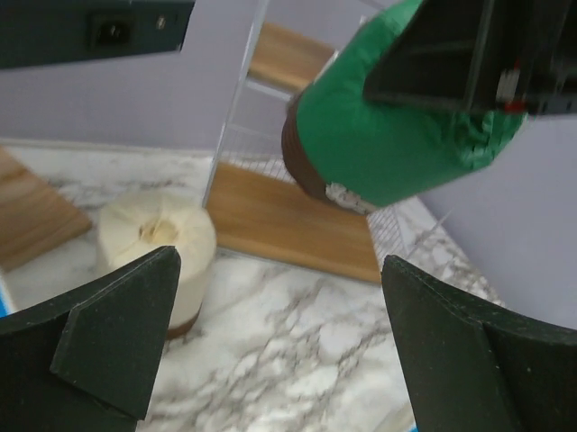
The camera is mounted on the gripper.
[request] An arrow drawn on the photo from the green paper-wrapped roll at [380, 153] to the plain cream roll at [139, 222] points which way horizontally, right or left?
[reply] Left.
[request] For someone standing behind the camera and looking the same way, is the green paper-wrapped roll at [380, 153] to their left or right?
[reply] Right.
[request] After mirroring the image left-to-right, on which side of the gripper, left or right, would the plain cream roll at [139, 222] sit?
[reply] Right.
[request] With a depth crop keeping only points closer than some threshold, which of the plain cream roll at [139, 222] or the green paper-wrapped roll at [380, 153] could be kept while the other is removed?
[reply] The green paper-wrapped roll.
